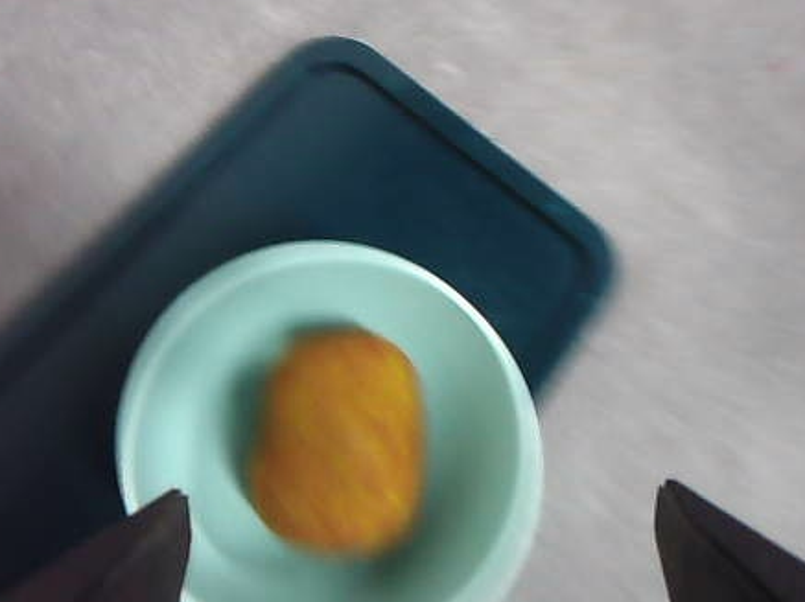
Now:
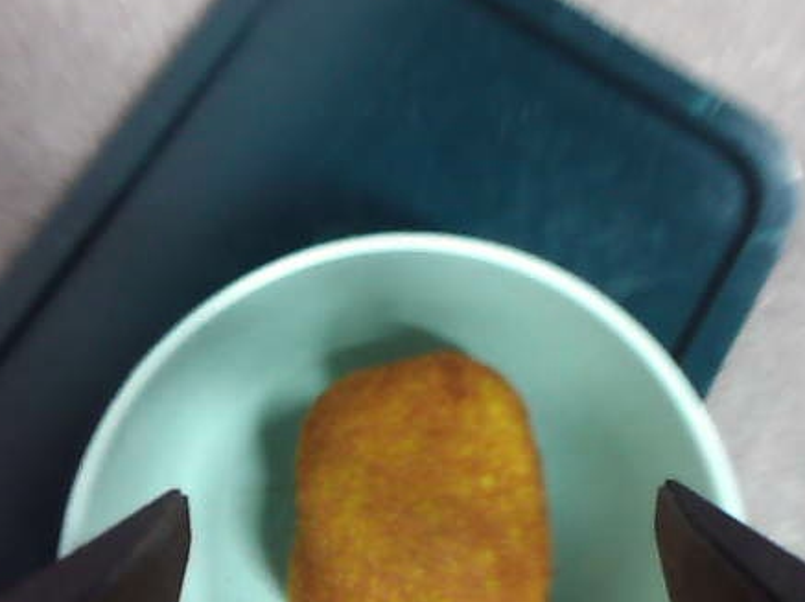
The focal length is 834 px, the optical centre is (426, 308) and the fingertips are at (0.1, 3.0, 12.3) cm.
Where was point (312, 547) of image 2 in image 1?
[275, 446]
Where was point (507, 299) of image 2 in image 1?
[408, 301]
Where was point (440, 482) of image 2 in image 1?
[359, 410]
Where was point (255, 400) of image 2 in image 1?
[238, 362]
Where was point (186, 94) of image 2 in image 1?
[216, 155]
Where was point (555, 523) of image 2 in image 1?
[430, 449]
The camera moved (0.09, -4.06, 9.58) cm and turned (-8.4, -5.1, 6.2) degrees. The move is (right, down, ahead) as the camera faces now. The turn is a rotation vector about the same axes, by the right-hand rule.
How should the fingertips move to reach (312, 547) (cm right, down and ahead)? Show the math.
In image 1: (275, 446)
Lens distortion: small
Without the rotation = (275, 446) rotated by (8.4, 5.1, -6.2) degrees = (361, 333)
Shift in y = 333 - 547 = -214 px
Pixels from centre = 333 - 308 = 25 px
Depth = (focal length * move down - pixels from centre * move ahead) / shift = (834 * (-4.06) - 25 * 9.58) / (-214) = (-3386.04 - 239.5) / (-214) = -3625.54 / (-214) = 16.9 cm
Right of the camera = (x - centre x) * depth / focal length = (312 - 426) * 16.9 / 834 = -2.3 cm
Down from the camera = (y - centre y) * depth / focal length = (547 - 308) * 16.9 / 834 = 4.8 cm
Offset = (right, down, depth) - fingertips = (-2.3, 4.8, 16.9) - (0.1, 3.0, 12.3) = (-2.4, 1.8, 4.6) cm
Between the fingers? no
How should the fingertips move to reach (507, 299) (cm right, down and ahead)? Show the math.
In image 1: (408, 301)
Lens distortion: small
Without the rotation = (408, 301) rotated by (8.4, 5.1, -6.2) degrees = (475, 176)
Shift in y = 176 - 299 = -123 px
Pixels from centre = 176 - 308 = -132 px
Depth = (focal length * move down - pixels from centre * move ahead) / shift = (834 * (-4.06) - (-132) * 9.58) / (-123) = (-3386.04 - (-1264.56)) / (-123) = -2121.48 / (-123) = 17.2 cm
Right of the camera = (x - centre x) * depth / focal length = (507 - 426) * 17.2 / 834 = 1.7 cm
Down from the camera = (y - centre y) * depth / focal length = (299 - 308) * 17.2 / 834 = -0.2 cm
Offset = (right, down, depth) - fingertips = (1.7, -0.2, 17.2) - (0.1, 3.0, 12.3) = (1.6, -3.2, 4.9) cm
Between the fingers? no
